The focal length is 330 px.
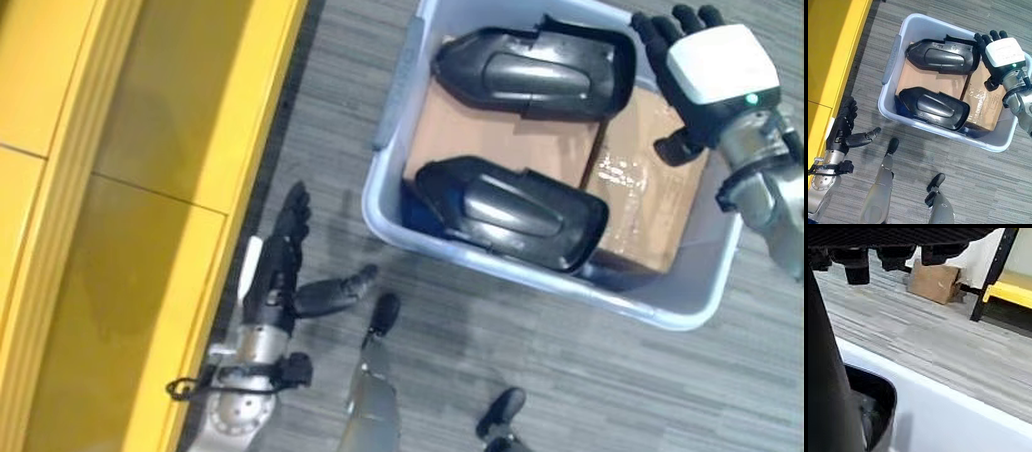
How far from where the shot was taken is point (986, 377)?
118.5 cm

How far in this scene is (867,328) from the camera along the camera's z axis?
1.27 meters

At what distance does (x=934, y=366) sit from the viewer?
1.16 meters

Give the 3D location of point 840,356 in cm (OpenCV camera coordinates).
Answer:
(-2.0, 0.4, 7.8)

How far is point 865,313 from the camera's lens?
138.4cm

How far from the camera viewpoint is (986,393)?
3.622 ft

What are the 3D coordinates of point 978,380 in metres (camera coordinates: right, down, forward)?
(0.190, 0.135, 1.151)

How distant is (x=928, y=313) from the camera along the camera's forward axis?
1541 millimetres

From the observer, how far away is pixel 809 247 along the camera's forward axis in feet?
0.21

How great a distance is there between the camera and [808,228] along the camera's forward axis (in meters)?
0.06

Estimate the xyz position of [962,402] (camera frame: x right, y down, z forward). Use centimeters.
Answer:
(3.4, 5.3, 29.1)

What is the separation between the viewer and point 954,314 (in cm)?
161.0
